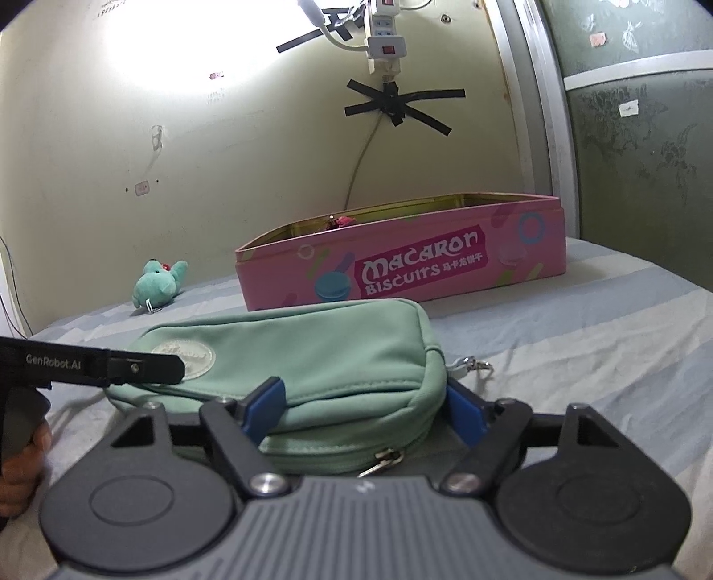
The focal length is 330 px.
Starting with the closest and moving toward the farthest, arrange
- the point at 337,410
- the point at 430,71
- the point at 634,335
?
the point at 337,410 < the point at 634,335 < the point at 430,71

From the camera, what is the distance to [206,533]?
0.134ft

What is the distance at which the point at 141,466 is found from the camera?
0.054m

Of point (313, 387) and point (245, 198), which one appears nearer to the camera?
point (313, 387)

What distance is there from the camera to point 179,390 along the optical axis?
0.151 metres

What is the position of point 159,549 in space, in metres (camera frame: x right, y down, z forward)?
(-0.033, 0.039, 0.035)

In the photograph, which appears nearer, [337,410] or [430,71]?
[337,410]

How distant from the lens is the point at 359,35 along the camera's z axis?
445mm

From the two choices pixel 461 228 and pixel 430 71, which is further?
pixel 430 71

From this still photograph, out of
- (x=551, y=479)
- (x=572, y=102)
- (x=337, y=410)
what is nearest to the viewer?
(x=551, y=479)

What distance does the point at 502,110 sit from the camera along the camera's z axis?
52.3 centimetres

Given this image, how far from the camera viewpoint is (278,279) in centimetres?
25.3

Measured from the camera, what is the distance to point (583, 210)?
438 mm

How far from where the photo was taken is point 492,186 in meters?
0.574

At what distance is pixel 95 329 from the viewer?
1.279 ft

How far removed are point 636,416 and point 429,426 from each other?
10.3 cm

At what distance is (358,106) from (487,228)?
15.57 inches

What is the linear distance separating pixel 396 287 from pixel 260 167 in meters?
0.400

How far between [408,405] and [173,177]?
0.597 m

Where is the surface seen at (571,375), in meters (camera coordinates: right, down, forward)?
(0.107, 0.035, 0.148)

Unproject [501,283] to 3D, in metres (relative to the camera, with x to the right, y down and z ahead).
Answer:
(0.115, -0.021, 0.265)

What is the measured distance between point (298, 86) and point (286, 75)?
0.105 feet

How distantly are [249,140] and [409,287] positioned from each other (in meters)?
0.432
